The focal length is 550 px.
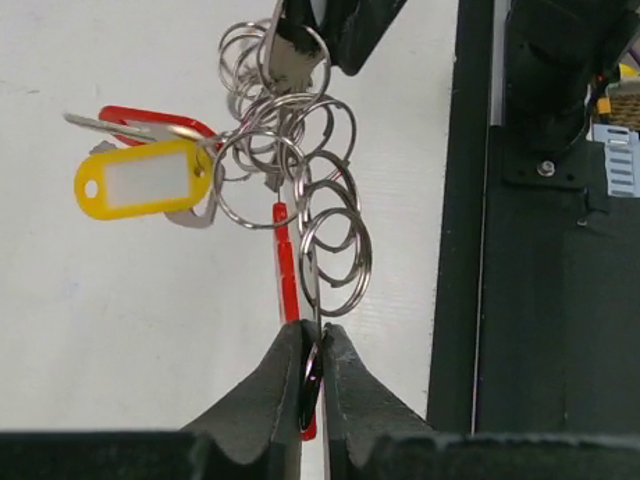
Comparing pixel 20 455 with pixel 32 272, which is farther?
pixel 32 272

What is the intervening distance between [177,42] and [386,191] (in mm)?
272

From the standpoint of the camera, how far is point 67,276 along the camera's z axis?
1.516 ft

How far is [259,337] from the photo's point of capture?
428 mm

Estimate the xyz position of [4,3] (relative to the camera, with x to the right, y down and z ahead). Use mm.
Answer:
(-346, -259, 608)

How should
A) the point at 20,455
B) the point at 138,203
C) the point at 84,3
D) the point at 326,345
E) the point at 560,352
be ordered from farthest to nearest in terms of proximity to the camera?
the point at 84,3
the point at 560,352
the point at 138,203
the point at 326,345
the point at 20,455

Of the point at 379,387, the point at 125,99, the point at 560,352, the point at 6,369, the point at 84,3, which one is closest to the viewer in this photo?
the point at 379,387

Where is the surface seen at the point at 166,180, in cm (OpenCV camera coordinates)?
(-4.9, -1.9, 17.4)

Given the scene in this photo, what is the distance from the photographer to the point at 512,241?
1.460ft

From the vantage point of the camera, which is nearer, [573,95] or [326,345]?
[326,345]

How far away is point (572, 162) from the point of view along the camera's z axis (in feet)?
1.533

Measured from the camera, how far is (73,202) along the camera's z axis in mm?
493

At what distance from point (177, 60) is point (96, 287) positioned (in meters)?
0.245

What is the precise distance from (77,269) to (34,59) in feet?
0.829

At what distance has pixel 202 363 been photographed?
42.2cm

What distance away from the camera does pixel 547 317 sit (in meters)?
0.416

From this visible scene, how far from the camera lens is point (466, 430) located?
0.392 meters

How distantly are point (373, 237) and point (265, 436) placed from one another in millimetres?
389

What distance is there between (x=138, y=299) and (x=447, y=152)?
29.6cm

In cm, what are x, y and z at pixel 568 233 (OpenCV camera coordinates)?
(20.2, -0.5, 44.3)

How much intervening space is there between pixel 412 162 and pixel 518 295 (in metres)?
0.148

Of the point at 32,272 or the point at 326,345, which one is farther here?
the point at 32,272

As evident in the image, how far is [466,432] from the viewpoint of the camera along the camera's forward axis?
0.392m
